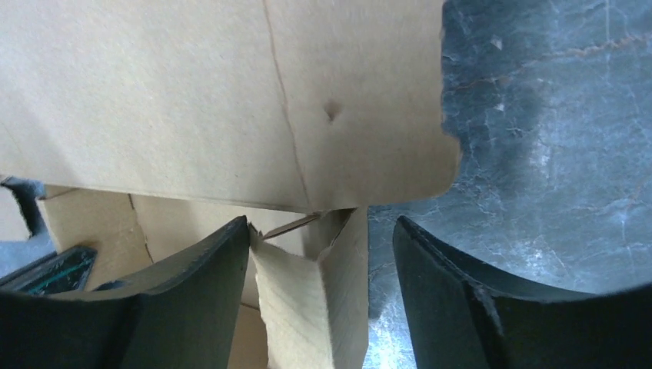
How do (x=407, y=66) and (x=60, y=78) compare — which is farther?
(x=60, y=78)

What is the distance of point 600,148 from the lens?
12.3 centimetres

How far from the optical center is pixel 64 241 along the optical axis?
0.203 m

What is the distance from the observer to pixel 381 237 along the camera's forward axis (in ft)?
0.565

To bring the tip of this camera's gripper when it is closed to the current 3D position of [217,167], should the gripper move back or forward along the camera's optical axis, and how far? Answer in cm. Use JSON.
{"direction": "back", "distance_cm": 2.5}

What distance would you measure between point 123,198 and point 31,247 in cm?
20.5

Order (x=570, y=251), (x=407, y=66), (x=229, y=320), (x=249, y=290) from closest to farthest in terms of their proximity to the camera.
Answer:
(x=407, y=66)
(x=229, y=320)
(x=570, y=251)
(x=249, y=290)

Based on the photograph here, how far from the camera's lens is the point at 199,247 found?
0.106 metres

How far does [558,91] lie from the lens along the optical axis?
0.401 feet

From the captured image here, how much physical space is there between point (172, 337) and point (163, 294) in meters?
0.012

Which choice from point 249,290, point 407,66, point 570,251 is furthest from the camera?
point 249,290

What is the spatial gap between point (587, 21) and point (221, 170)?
13.9cm

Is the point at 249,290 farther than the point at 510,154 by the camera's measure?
Yes

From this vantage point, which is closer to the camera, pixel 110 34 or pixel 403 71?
pixel 403 71

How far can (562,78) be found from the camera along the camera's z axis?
0.395 ft

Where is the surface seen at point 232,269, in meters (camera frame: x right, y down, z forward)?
(-0.033, 0.030, 0.119)

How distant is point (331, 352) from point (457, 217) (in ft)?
0.267

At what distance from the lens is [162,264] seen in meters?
0.091

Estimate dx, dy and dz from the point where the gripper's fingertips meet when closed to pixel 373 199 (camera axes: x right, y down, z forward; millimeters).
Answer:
(18, -12, -40)

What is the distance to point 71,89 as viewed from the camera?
13.7 cm

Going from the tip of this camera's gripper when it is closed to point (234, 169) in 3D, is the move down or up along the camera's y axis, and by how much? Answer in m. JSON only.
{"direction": "up", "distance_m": 0.023}

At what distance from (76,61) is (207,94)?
0.062 m

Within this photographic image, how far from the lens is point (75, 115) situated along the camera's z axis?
143mm

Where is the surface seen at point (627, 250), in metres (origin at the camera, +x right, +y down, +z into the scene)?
(0.119, 0.026, 0.130)

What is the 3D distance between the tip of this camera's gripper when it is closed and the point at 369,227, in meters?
0.035

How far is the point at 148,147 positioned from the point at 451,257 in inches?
4.75

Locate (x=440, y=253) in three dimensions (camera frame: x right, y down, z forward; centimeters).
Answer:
(3.5, 2.0, 9.9)
